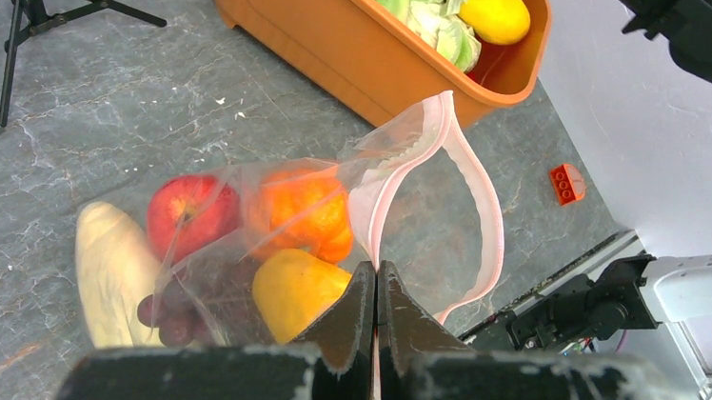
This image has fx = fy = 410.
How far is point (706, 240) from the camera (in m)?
0.679
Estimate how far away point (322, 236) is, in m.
0.263
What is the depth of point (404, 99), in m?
0.453
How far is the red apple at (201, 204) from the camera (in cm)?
30.0
